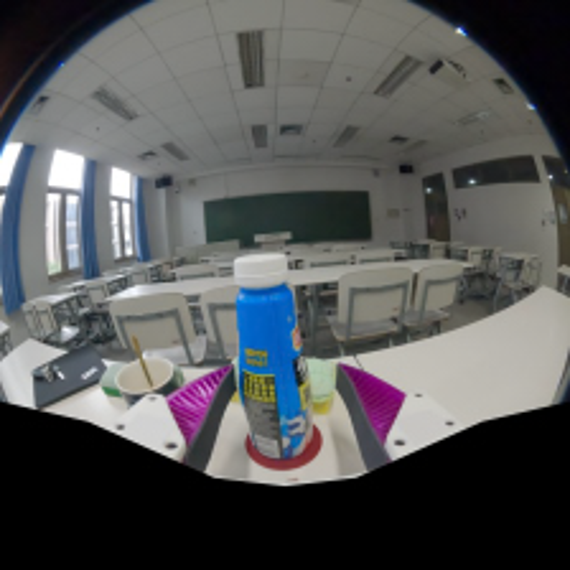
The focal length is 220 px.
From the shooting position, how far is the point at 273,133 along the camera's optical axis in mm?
3879

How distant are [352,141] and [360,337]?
5.081 m

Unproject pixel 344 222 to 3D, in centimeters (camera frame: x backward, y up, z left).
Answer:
(-641.5, 186.5, -179.9)

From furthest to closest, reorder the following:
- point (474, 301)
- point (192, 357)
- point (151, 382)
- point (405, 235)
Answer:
point (405, 235) > point (474, 301) > point (192, 357) > point (151, 382)

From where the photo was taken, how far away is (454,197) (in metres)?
4.442

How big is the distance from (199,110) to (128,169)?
8.513 feet

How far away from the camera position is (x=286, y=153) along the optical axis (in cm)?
518.8

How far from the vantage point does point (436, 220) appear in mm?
5438

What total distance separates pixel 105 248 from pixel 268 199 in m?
4.457

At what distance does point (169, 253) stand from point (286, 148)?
4096 millimetres

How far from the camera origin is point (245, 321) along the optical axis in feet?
0.526

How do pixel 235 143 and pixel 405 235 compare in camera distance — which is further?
pixel 405 235

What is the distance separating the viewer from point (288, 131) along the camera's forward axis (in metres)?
3.809

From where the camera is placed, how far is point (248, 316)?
0.521ft

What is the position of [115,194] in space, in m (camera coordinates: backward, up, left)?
(-3.587, 2.025, 3.835)

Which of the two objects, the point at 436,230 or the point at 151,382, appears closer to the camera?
the point at 151,382

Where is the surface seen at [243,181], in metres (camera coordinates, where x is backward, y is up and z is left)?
(-5.855, 2.938, 1.216)

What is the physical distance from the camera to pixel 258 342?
0.523 feet

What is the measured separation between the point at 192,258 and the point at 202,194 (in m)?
2.598

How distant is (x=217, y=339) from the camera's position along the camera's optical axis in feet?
3.554

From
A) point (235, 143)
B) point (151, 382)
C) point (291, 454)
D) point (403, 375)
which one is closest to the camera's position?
point (291, 454)

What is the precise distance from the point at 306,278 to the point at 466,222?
5693 millimetres

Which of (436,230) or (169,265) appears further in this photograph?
(436,230)
